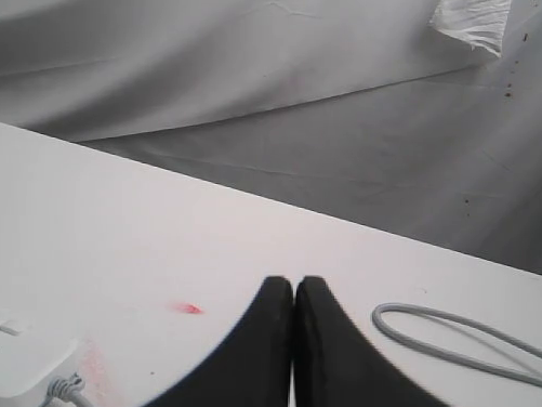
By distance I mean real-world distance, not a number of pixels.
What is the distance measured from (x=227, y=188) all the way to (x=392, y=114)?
1.592ft

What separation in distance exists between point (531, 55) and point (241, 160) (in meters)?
0.617

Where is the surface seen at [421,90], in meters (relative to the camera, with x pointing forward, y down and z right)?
(1.043, -0.223, 0.297)

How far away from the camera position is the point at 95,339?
425 mm

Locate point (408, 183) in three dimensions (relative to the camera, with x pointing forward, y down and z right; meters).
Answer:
(1.117, -0.042, 0.290)

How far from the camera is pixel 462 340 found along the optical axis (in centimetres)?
48.7

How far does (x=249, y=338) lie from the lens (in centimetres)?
8.8

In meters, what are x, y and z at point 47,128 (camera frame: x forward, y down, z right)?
(1.268, -0.176, -0.522)

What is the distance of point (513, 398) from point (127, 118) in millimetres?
1014

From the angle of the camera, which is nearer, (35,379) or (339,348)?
(339,348)

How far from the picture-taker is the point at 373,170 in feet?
3.693

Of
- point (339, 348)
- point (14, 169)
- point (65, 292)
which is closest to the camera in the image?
point (339, 348)

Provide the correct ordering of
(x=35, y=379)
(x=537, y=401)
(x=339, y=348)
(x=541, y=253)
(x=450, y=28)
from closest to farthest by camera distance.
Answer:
(x=339, y=348)
(x=35, y=379)
(x=537, y=401)
(x=450, y=28)
(x=541, y=253)

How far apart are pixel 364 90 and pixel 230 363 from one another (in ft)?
3.414

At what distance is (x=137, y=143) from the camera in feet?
4.085

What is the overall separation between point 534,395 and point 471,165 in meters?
0.701

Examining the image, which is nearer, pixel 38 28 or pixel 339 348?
pixel 339 348

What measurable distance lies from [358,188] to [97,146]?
62.4cm

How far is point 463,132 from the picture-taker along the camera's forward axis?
1.052 metres

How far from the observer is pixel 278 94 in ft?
3.648

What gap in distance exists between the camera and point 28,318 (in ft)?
1.428

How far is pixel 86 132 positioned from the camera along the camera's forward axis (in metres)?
1.260

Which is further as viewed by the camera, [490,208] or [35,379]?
[490,208]
